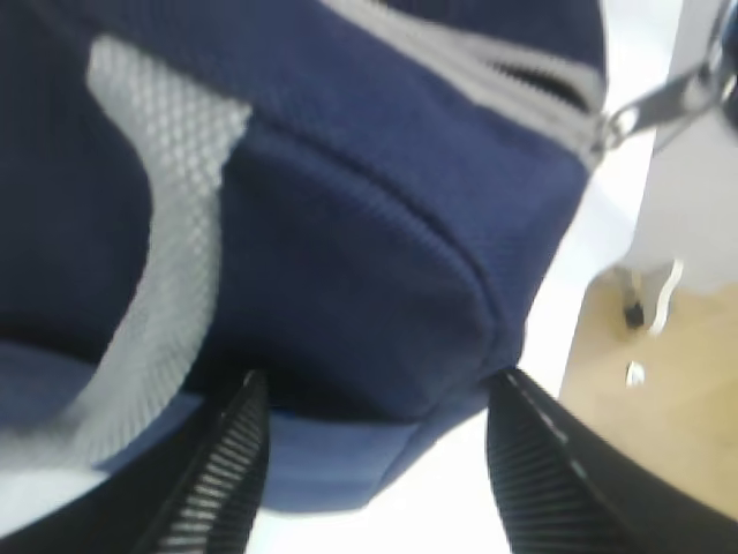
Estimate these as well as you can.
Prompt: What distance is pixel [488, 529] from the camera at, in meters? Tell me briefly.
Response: The distance between the lens and pixel [488, 529] is 0.28 m.

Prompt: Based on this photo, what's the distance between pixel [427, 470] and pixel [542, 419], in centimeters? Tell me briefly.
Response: Pixel [542, 419] lies at a distance from pixel [427, 470] of about 20 cm.

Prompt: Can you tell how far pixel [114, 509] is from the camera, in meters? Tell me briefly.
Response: The range from the camera to pixel [114, 509] is 0.07 m.

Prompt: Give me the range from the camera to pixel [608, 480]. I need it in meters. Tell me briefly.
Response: Pixel [608, 480] has a depth from the camera of 0.08 m.

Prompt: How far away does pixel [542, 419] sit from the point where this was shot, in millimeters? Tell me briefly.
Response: The distance from the camera to pixel [542, 419] is 103 mm.

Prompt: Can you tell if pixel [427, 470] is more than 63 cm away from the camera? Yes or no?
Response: no

